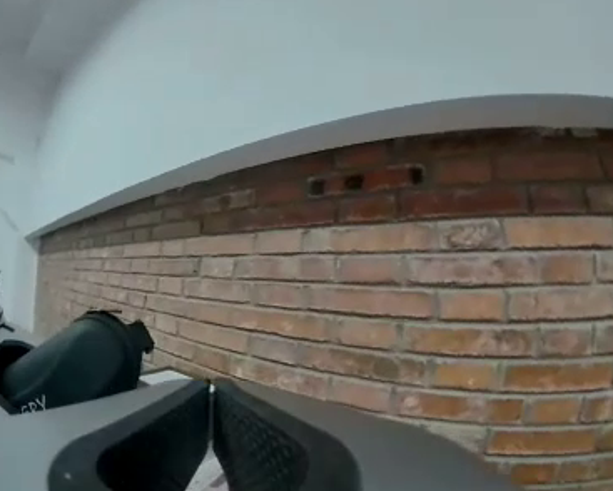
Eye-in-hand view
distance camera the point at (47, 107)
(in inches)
around 53.5 in

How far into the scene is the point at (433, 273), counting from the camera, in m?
around 0.450 m

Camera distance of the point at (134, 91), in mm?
around 698 mm

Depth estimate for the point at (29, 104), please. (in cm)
around 119.4 cm

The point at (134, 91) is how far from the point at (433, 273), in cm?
around 105.3 cm

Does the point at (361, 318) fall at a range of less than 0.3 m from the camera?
no

